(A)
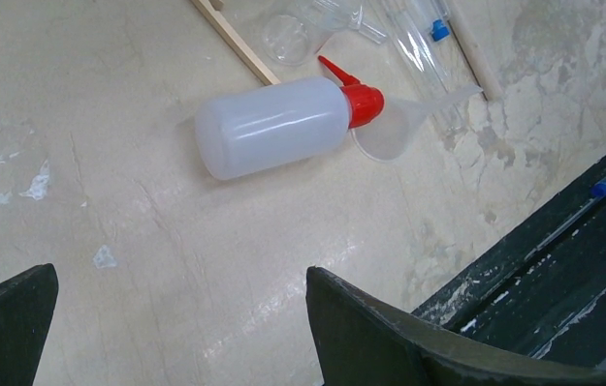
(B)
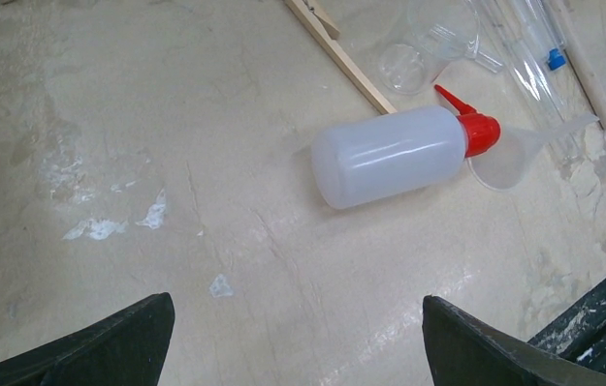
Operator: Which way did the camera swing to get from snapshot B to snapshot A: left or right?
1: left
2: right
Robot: 2
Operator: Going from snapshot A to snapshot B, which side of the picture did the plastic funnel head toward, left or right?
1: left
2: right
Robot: 2
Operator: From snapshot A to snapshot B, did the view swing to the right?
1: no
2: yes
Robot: 1
